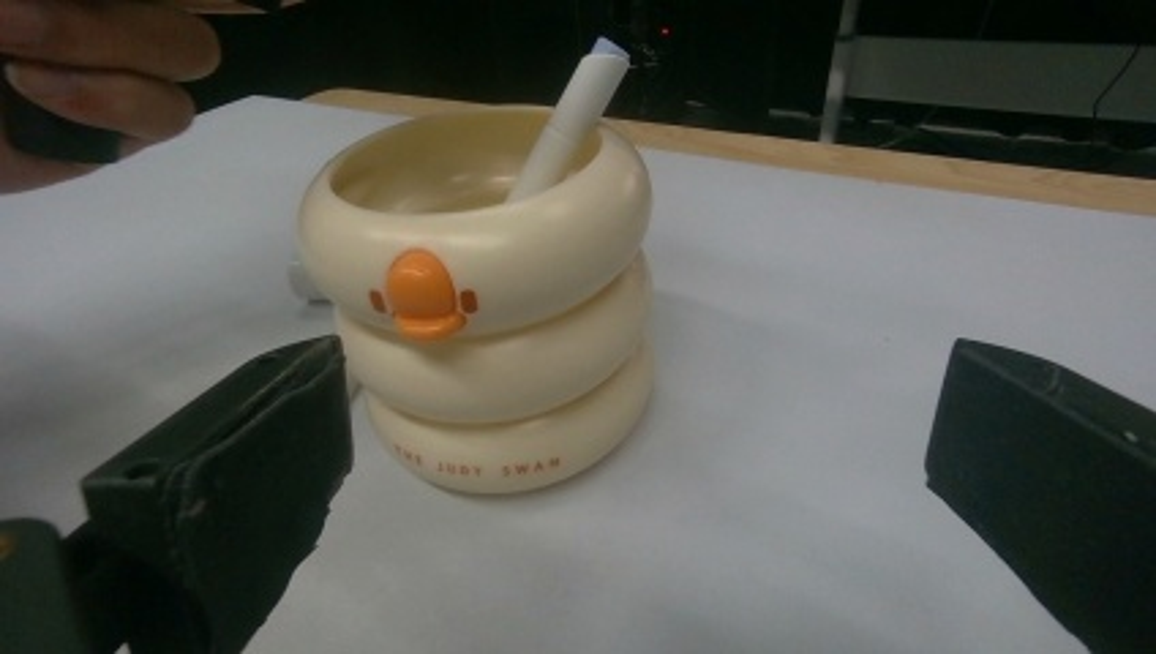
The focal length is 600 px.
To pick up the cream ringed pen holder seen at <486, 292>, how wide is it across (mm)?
That'd be about 89 mm.

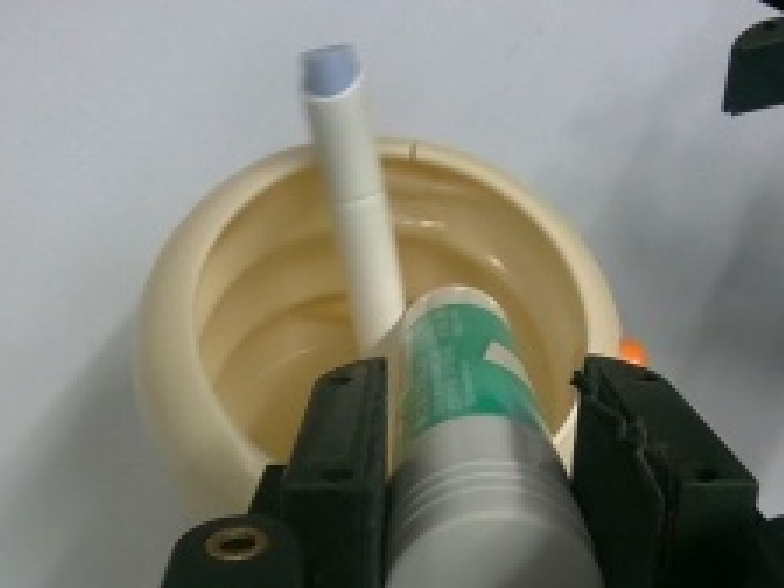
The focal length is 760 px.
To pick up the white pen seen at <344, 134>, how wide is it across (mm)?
That'd be about 12 mm.

